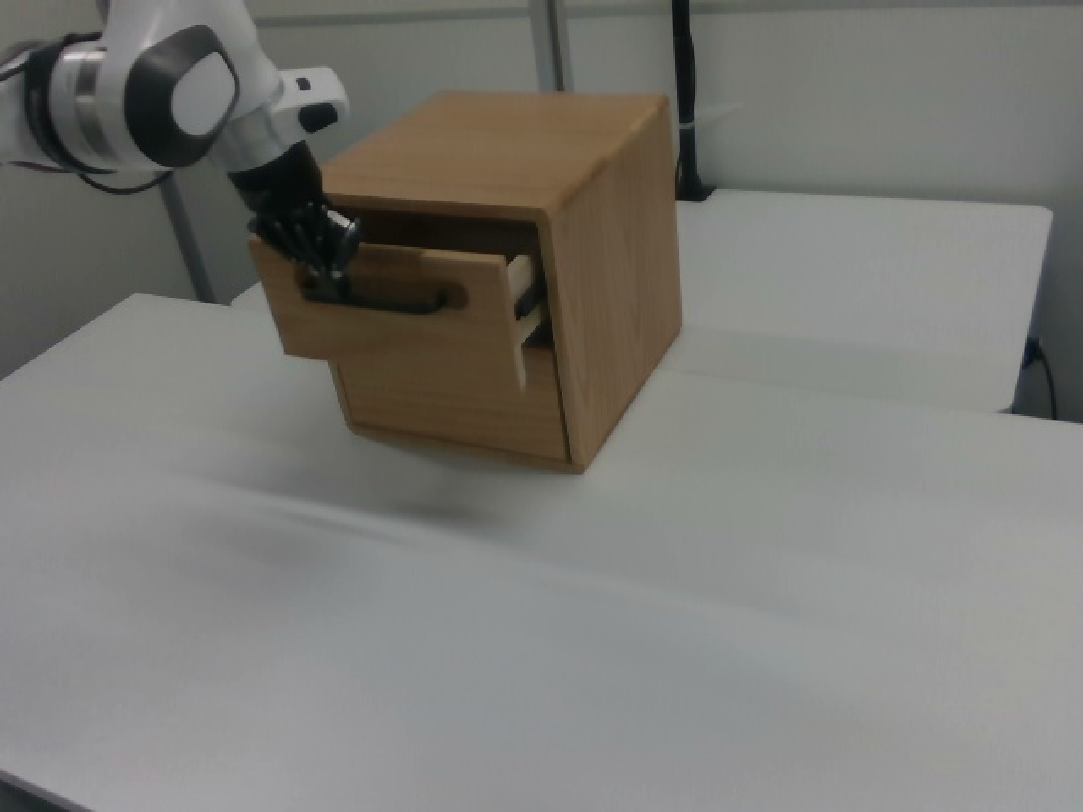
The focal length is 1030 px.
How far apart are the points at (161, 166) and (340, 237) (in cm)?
20.1
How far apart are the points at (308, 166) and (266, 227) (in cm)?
10.3
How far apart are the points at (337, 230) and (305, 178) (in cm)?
5.9
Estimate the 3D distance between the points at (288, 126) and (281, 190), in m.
0.06
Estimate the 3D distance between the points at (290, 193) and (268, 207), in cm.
2.4
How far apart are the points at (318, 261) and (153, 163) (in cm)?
24.1
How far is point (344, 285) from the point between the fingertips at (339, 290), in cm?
1.7
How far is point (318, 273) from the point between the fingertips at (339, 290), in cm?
3.5
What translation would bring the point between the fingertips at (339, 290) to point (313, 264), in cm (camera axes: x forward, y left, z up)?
-3.7, 1.7, 2.0
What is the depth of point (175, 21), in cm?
75.6
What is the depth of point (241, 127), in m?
0.84
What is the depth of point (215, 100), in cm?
77.3
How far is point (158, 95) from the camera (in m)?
0.73
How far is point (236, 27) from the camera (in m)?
0.80
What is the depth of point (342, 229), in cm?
94.0
